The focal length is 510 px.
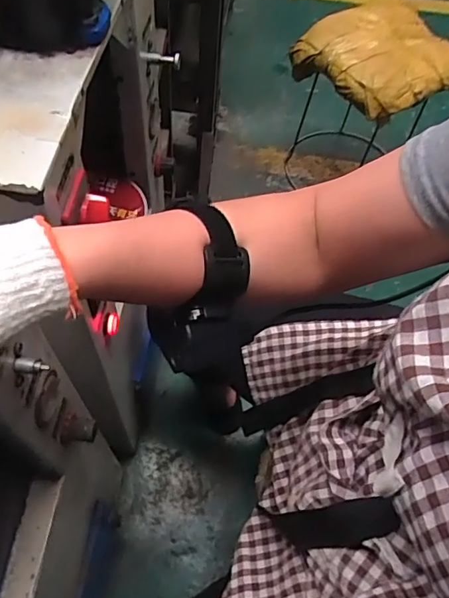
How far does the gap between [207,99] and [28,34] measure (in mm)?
1051

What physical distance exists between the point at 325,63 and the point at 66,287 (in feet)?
3.861

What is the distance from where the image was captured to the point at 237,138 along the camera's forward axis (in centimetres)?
167.5

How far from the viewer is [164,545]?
1038 mm

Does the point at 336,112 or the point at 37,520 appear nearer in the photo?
the point at 37,520

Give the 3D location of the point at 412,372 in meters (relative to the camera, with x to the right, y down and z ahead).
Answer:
(0.102, 0.040, 0.281)

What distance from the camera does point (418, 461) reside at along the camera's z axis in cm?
29.5

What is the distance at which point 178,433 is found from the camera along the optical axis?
117.3 centimetres

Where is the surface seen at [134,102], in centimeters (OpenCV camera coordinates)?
(-12.6, -27.5, 70.5)

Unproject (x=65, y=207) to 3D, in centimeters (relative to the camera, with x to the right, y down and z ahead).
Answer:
(-13.9, -8.0, 43.9)

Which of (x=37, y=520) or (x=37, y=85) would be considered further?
(x=37, y=520)

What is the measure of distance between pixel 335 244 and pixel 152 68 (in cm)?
44.1

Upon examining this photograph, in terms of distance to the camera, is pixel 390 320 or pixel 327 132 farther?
pixel 327 132

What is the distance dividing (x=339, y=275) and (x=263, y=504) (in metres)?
0.316

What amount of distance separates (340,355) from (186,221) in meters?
0.315

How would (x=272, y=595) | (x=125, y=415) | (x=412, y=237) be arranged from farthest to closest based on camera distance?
1. (x=125, y=415)
2. (x=272, y=595)
3. (x=412, y=237)

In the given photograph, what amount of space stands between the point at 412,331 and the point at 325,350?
11.88 inches

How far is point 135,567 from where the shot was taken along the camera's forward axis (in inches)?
39.30

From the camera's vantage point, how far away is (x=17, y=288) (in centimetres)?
24.7

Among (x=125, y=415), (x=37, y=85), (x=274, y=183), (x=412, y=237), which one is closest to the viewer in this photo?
(x=412, y=237)

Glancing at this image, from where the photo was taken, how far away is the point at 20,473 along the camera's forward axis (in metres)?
0.600

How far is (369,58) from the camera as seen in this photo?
3.989 feet

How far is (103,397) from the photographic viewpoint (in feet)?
3.616
